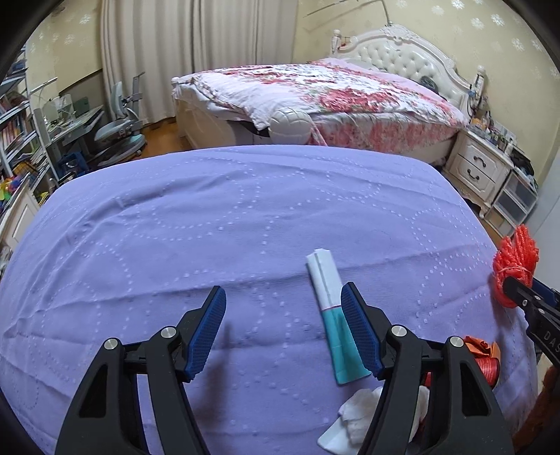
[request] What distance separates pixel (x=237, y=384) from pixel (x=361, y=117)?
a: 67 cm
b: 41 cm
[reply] a
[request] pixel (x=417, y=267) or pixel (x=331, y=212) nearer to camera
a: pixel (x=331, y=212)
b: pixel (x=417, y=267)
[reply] b
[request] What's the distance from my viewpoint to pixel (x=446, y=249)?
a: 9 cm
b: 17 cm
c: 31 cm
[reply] b
